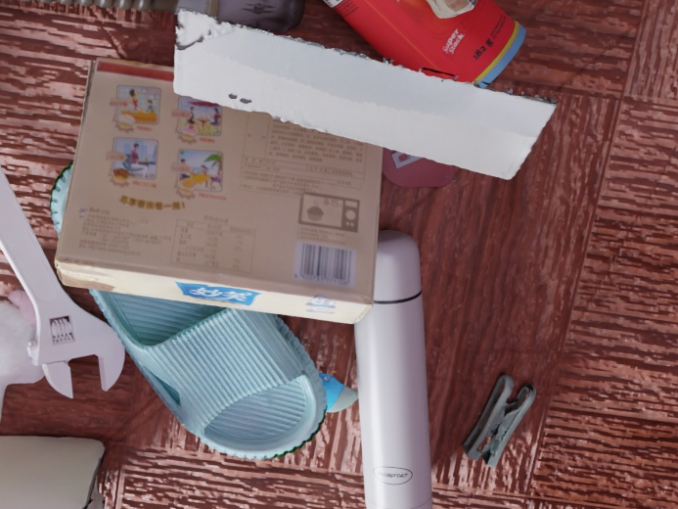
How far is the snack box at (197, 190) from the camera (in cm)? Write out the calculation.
Opposite edges: (69, 171), (378, 215)
True span ≈ 21.4 cm
Apparent span = √((378 − 69)² + (215 − 171)²) = 312 px
Focal length ≈ 900 px
Depth = focal length × true span ÷ apparent span = 900 × 21.4 ÷ 312 = 61.7 cm
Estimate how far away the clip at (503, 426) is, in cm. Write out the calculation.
Opposite edges: (513, 379), (471, 459)
True span ≈ 7.2 cm
Apparent span = √((513 − 471)² + (459 − 379)²) = 90 px
Depth = focal length × true span ÷ apparent span = 900 × 7.2 ÷ 90 = 72.0 cm
